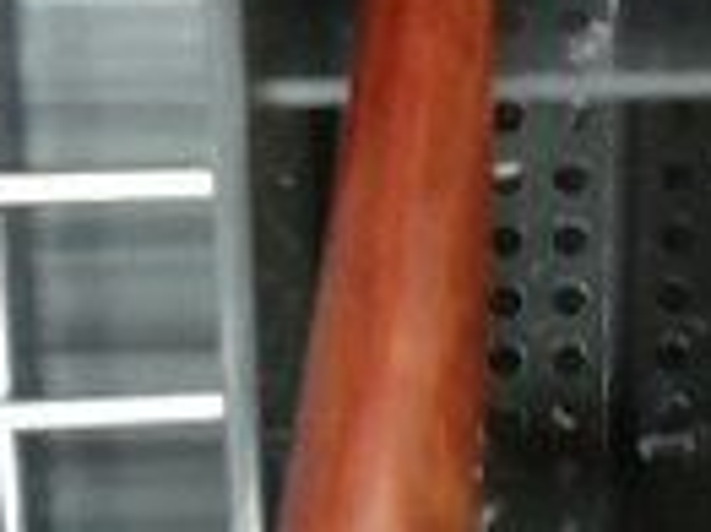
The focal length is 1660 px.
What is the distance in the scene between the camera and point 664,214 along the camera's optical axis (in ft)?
0.687

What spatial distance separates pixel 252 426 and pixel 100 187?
10.5cm

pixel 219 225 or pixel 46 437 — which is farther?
pixel 46 437

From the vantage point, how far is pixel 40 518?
237 mm

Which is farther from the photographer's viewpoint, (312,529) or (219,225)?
(219,225)

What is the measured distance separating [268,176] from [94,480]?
127 mm

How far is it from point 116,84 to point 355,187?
12.9 cm

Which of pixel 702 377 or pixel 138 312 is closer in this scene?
pixel 702 377

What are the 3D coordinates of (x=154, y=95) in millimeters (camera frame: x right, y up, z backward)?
(-27, 23, -222)

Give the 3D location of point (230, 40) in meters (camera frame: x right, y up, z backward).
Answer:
(-0.008, 0.014, -0.104)

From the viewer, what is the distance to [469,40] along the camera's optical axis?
0.106 m

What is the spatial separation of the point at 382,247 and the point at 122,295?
13.9cm

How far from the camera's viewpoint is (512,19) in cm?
15.3

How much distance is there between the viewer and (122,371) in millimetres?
232

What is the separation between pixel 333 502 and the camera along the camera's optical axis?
8.5 cm

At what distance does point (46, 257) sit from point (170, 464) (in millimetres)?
35

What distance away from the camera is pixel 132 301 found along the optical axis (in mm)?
229

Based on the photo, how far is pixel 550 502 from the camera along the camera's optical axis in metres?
0.223

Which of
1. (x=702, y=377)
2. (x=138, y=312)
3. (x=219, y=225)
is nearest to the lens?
(x=219, y=225)

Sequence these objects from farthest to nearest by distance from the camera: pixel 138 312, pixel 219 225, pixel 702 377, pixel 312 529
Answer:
pixel 138 312 > pixel 702 377 > pixel 219 225 > pixel 312 529

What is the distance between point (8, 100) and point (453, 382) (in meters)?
0.143

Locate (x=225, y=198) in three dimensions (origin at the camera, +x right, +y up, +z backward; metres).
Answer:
(-0.008, 0.004, -0.106)

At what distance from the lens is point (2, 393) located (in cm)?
22.0
